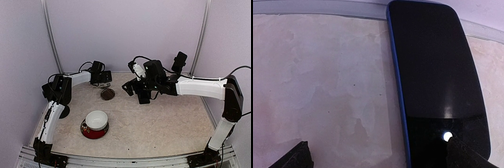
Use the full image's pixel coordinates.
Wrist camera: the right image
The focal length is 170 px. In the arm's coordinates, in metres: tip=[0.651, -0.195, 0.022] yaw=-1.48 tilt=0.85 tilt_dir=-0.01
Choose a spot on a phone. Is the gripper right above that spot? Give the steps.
Phone: pixel (437, 83)
Where the gripper would land: (377, 149)
Error right in the image ≈ 0.043 m
Error up in the image ≈ 0.044 m
Image right, in the arm's axes = (cos(yaw), sin(yaw)) = (cos(-1.48), sin(-1.48)) = (0.091, -0.996)
Image up, in the arm's axes = (-sin(yaw), cos(yaw)) = (0.996, 0.091)
Move = error right × image right + error up × image up = 0.043 × (0.091, -0.996) + 0.044 × (0.996, 0.091) = (0.048, -0.039) m
Goal = tip + move = (0.651, -0.195) + (0.048, -0.039) = (0.699, -0.234) m
Distance to move = √(0.048² + (-0.039)²) = 0.062 m
Lined up (within 0.02 m)? 0.062 ≥ 0.02, so no
